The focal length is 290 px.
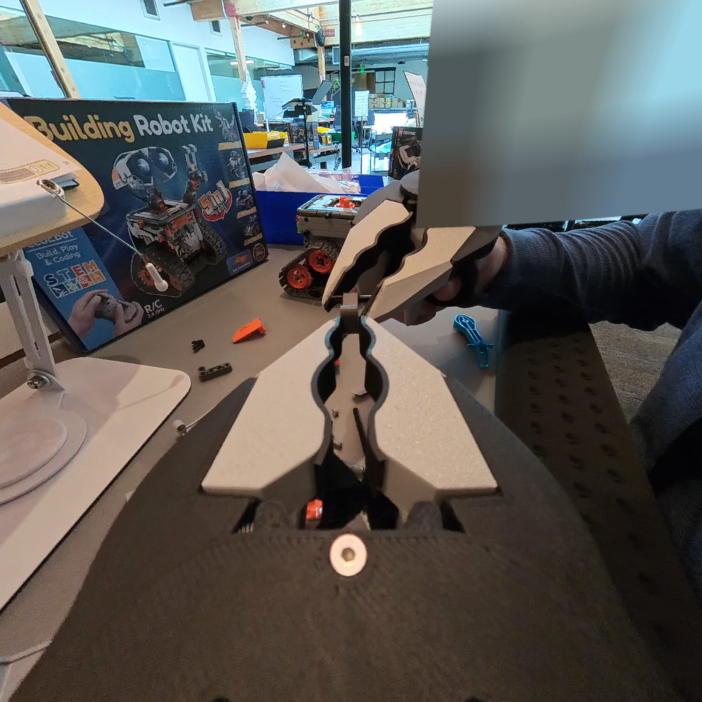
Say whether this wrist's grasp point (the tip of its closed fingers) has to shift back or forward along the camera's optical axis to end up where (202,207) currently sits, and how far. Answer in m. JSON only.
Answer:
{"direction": "forward", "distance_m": 0.257}

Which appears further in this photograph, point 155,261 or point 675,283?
point 155,261

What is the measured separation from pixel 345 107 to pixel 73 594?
1.74 metres

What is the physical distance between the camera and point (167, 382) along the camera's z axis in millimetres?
297

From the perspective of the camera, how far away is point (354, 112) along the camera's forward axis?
4763 millimetres

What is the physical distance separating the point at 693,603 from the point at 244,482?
235 millimetres

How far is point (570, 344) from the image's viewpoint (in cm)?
31.7

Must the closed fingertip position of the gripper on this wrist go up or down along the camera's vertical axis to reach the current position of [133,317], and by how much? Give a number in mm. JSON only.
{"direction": "up", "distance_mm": 26}

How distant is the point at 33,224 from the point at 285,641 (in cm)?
28.0

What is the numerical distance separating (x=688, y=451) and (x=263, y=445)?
10.58 inches

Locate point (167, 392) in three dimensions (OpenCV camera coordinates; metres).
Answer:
(-0.179, 0.040, 0.286)

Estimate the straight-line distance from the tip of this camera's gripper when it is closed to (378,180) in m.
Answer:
0.66

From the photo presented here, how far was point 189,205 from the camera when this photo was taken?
393 millimetres

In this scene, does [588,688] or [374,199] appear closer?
[588,688]

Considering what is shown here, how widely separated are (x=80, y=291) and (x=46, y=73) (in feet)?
22.78

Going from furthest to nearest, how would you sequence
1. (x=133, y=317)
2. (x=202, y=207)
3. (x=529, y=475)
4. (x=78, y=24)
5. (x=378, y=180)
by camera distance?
(x=78, y=24)
(x=378, y=180)
(x=202, y=207)
(x=133, y=317)
(x=529, y=475)

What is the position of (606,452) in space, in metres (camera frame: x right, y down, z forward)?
(0.187, 0.074, 0.216)

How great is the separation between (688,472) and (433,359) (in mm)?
199

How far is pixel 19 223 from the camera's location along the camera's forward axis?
7.24 inches

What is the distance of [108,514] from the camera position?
20.3 centimetres

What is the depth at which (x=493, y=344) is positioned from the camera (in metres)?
0.33

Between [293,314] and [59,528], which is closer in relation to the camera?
[59,528]

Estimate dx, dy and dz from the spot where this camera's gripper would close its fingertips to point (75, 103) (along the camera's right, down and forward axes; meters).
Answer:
(-0.259, -0.217, 0.125)

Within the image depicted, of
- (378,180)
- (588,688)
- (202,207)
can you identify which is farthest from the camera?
(378,180)

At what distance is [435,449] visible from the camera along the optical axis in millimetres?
72

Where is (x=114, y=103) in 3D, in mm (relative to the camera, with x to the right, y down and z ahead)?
(-242, -253, 301)

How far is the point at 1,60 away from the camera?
4002mm
